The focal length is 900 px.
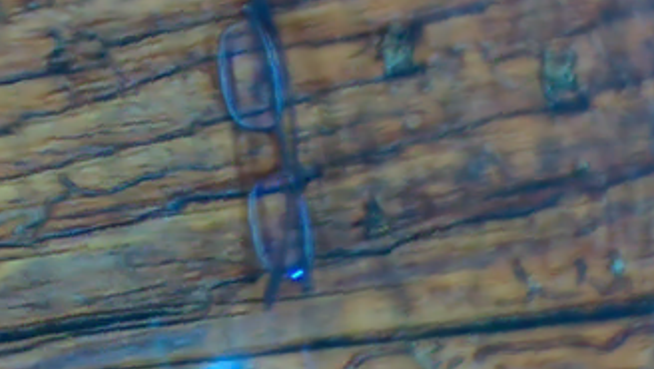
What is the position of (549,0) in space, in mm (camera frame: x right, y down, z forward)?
(102, -84, 429)

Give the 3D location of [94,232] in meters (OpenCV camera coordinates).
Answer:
(-0.105, 0.022, 0.400)

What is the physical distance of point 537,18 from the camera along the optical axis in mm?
428

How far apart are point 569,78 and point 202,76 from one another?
0.558ft

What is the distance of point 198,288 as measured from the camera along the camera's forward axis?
407mm

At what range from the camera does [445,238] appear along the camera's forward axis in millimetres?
424

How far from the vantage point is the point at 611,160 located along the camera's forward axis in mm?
435

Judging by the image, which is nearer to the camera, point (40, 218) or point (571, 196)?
point (40, 218)

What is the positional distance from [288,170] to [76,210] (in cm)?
9.8

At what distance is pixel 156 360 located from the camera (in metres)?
0.405

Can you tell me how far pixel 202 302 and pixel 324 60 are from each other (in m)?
0.124

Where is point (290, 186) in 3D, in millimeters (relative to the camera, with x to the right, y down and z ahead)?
(-17, 1, 413)

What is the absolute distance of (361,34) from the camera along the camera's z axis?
1.368ft

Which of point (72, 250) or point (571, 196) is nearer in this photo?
point (72, 250)

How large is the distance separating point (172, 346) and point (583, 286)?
194 mm

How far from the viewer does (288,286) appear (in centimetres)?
41.3

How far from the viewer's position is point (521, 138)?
0.428 metres

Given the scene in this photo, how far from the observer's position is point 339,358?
0.417 meters

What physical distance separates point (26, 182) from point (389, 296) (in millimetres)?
174

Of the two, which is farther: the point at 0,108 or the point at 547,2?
the point at 547,2

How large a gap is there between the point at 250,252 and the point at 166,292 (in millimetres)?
42
